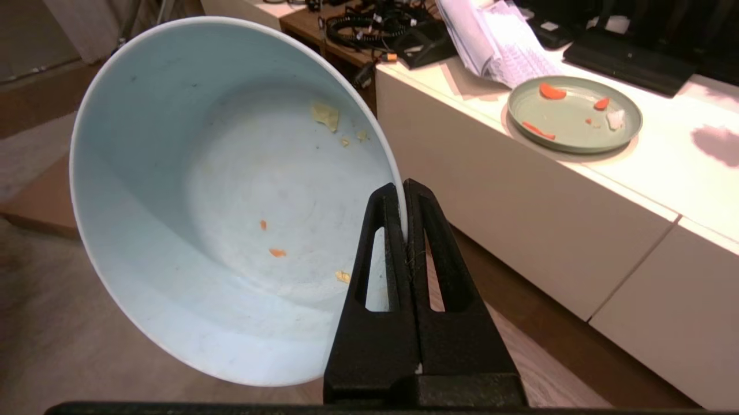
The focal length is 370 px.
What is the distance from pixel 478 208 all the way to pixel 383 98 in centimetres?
31.4

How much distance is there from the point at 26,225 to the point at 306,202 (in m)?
1.294

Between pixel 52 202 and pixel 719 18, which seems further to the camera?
pixel 52 202

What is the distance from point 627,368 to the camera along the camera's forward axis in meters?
0.743

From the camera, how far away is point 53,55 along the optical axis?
175.8 centimetres

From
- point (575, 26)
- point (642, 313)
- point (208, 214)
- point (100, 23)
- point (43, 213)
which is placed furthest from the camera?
point (100, 23)

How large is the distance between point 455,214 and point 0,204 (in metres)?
1.366

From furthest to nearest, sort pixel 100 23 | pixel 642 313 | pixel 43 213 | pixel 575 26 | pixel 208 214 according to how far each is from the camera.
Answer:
pixel 100 23 > pixel 43 213 > pixel 575 26 > pixel 642 313 > pixel 208 214

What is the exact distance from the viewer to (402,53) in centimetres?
78.0

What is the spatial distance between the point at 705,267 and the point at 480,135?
1.208 ft

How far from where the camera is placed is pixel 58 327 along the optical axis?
2.847ft

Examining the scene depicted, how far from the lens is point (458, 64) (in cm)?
76.4

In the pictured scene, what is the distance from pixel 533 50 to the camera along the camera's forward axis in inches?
29.39

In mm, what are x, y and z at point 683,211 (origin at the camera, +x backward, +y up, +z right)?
(-501, -1, 422)

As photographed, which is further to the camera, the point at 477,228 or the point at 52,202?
the point at 52,202

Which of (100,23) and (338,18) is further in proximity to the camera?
(100,23)

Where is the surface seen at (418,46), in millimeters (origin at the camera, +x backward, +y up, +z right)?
(-787, 348, 97)

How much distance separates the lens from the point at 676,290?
1.779ft

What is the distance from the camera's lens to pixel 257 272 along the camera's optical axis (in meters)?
0.184

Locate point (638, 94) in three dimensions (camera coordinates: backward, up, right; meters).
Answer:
(-0.660, 0.208, 0.476)

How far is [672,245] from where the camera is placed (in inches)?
20.12

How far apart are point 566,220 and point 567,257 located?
0.082 m

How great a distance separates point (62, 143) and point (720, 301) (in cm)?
185.0
